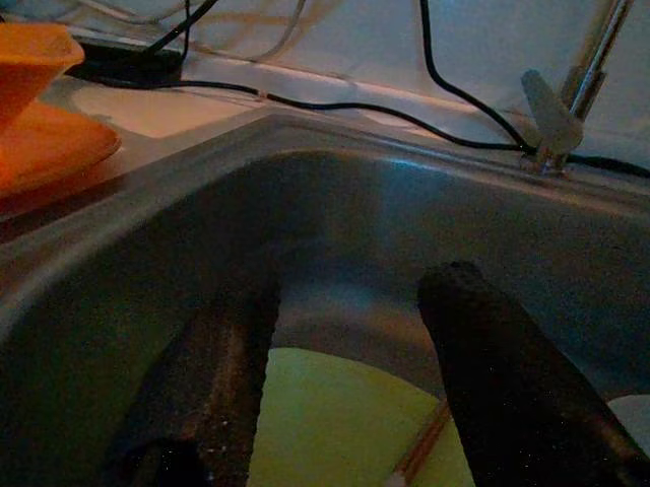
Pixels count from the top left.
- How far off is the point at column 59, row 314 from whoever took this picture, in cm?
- 15.3 centimetres
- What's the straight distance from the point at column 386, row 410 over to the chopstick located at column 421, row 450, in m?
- 0.040 metres
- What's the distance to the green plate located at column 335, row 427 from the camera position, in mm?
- 296 millimetres
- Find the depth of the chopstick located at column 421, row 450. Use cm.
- 28.6 centimetres
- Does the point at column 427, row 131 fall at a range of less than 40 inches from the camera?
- yep
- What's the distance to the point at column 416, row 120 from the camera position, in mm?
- 407 millimetres
